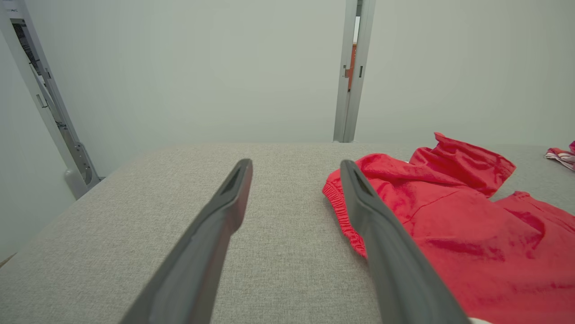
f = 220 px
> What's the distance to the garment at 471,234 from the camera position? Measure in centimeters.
About 21.0 cm from the camera.
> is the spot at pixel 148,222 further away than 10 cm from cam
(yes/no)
yes
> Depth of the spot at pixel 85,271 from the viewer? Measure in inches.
The camera is 8.7 in from the spot at pixel 85,271.
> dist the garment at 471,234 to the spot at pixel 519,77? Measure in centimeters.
About 84.5 cm apart.
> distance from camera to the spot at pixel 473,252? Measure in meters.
About 0.208 m from the camera.
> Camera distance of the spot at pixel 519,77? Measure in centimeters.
I'd estimate 69.8 cm.
